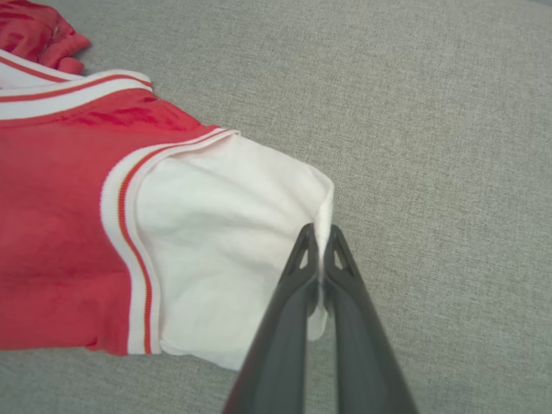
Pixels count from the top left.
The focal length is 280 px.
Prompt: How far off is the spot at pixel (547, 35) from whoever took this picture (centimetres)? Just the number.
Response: 19.1

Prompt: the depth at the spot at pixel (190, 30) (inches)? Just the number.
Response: 8.4

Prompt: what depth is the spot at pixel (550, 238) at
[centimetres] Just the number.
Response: 15.0

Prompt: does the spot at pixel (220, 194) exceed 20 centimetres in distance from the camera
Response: No

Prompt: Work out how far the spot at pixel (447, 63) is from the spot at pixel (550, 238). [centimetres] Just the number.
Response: 13.4

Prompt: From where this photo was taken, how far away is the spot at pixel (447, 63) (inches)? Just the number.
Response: 7.3

